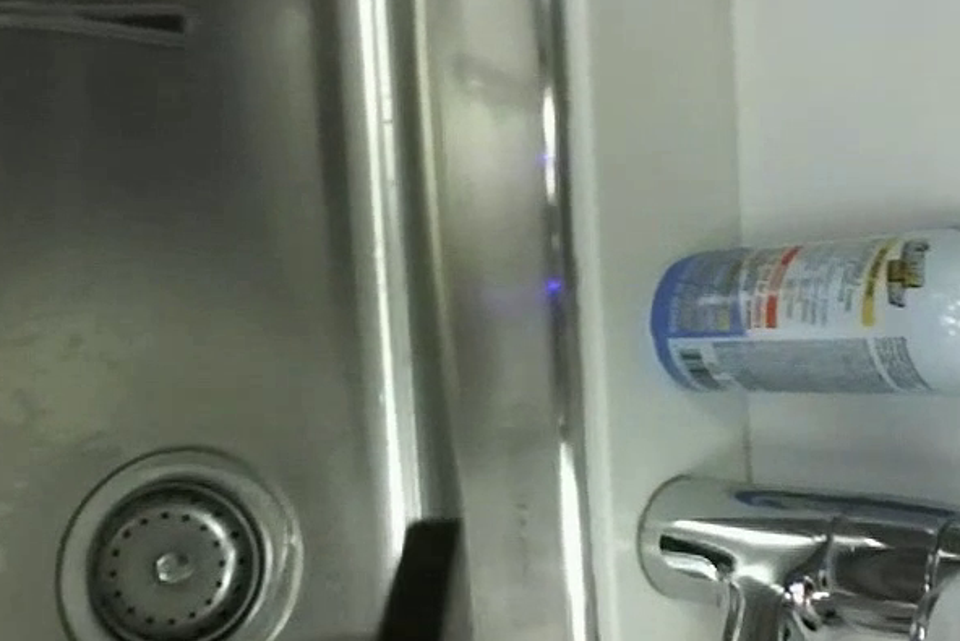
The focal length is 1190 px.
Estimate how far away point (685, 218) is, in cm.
56.8
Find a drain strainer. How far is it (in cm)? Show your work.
Location: (184, 550)
Edge pixels: (59, 568), (299, 568)
Apparent size = 299 - 59 = 240 px
Real size ≈ 11.3 cm
Depth = focal length * real size / apparent size = 1190 * 11.3 / 240 = 56.0 cm
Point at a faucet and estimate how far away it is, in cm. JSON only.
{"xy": [818, 562], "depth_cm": 48.0}
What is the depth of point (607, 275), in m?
0.549
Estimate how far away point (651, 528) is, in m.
0.550
